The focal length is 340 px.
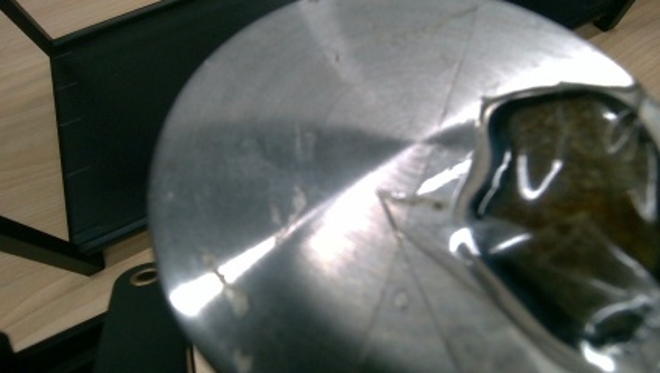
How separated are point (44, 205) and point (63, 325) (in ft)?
0.259

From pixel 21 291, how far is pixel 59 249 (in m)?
0.050

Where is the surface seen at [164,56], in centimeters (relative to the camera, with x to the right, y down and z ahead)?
(-12.5, -9.8, 25.4)

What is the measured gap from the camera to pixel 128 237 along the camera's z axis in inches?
6.87

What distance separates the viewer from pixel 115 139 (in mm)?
216

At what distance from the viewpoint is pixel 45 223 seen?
196 millimetres

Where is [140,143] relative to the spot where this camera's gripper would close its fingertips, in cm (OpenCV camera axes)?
(-13.0, -3.4, 10.0)

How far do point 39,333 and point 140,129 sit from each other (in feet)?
0.406

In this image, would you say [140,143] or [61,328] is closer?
[61,328]

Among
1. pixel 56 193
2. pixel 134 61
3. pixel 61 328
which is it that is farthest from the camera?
pixel 134 61

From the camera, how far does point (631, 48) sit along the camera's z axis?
240mm

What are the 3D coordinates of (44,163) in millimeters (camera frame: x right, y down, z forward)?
(-188, -15, 222)

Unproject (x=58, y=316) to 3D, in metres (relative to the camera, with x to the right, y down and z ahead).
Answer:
(-0.137, 0.066, 0.169)

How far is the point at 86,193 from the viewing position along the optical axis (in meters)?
0.195

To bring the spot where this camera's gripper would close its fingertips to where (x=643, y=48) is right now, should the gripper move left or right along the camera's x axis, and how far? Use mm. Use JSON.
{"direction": "right", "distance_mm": 212}

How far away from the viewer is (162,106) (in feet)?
0.749

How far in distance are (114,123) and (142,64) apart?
5.8 centimetres

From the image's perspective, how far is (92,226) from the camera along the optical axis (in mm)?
181

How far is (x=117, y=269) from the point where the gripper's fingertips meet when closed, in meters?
0.145

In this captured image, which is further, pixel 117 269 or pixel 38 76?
pixel 38 76

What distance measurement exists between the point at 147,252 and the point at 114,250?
19mm

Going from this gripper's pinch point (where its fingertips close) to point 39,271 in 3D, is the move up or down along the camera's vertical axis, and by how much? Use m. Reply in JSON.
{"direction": "down", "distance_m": 0.040}

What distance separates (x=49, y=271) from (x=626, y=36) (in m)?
0.409

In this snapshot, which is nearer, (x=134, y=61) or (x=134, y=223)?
(x=134, y=223)

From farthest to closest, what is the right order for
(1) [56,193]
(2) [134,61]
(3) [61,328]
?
(2) [134,61]
(1) [56,193]
(3) [61,328]

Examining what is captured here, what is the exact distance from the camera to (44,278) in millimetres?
179

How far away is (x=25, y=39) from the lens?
0.293m
